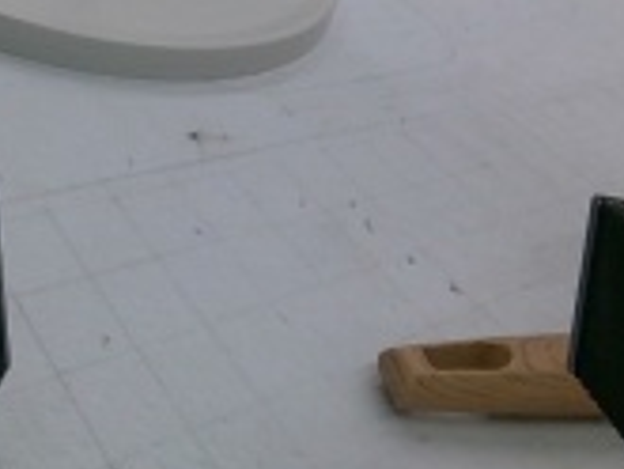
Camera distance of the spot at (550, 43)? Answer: 411 millimeters
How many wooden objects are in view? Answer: One
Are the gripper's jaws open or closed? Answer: Open
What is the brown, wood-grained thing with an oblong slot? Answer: A wooden handle
